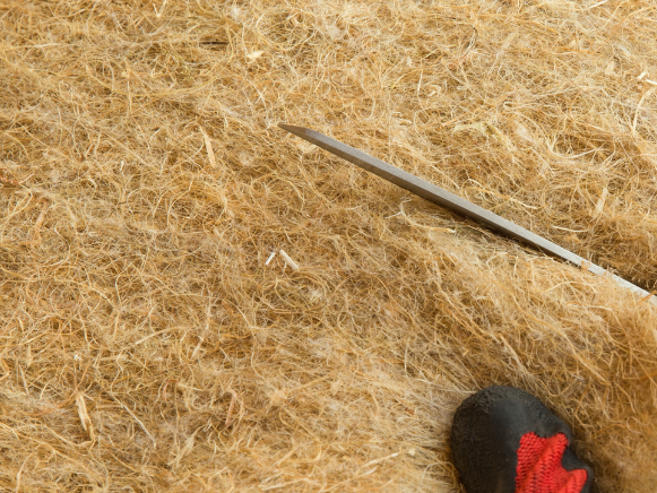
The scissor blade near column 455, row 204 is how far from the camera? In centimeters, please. 40.4
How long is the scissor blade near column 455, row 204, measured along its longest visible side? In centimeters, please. 14.3
